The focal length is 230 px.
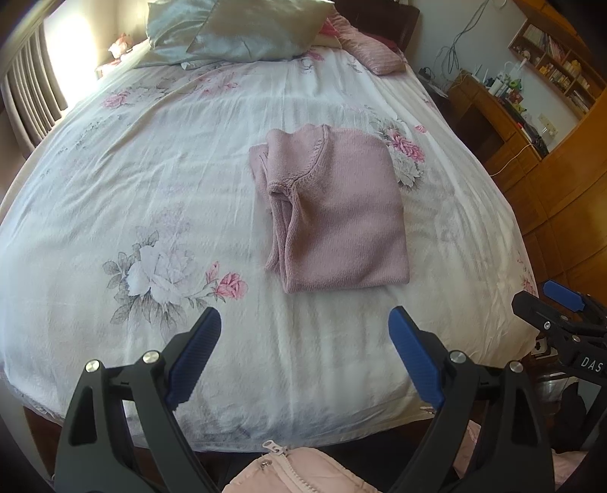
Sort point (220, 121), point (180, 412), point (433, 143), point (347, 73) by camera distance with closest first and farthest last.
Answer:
1. point (180, 412)
2. point (220, 121)
3. point (433, 143)
4. point (347, 73)

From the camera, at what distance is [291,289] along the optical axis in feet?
0.971

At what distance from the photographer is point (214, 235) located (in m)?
0.328

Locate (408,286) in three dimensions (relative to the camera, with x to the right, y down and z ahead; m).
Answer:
(0.177, 0.063, 0.366)

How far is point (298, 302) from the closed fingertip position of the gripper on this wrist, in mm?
201

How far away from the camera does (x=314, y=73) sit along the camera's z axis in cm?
61.1

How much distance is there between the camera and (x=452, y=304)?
1.234 ft

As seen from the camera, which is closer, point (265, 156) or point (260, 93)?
point (265, 156)

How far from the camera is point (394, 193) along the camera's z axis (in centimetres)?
33.9

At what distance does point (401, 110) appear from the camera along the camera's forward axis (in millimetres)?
663

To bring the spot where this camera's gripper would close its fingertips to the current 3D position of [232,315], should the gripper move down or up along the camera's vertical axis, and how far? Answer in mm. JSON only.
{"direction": "down", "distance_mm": 56}

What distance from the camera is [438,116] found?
790 millimetres

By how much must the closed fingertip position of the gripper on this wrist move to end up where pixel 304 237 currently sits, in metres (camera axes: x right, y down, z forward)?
(-0.001, -0.050, 0.184)

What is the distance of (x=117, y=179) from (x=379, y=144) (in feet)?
1.617

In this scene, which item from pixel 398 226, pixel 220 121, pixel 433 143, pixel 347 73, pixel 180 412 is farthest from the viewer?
pixel 347 73

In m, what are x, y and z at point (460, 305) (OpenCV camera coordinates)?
(0.311, 0.113, 0.380)

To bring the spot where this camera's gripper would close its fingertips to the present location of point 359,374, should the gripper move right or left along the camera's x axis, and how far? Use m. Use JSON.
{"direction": "right", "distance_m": 0.081}

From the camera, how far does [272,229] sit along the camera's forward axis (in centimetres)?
35.1

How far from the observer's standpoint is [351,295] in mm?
344

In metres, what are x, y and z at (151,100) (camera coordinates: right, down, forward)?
(-0.429, -0.415, 0.443)

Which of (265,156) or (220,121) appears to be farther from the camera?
(220,121)

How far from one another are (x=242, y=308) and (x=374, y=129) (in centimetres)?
52.7

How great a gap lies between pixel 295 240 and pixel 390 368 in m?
0.251

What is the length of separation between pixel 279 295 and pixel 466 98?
2391 millimetres

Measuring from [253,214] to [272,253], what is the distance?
7.2cm

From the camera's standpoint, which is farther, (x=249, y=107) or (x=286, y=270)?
(x=249, y=107)

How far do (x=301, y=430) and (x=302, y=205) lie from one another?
0.330 meters
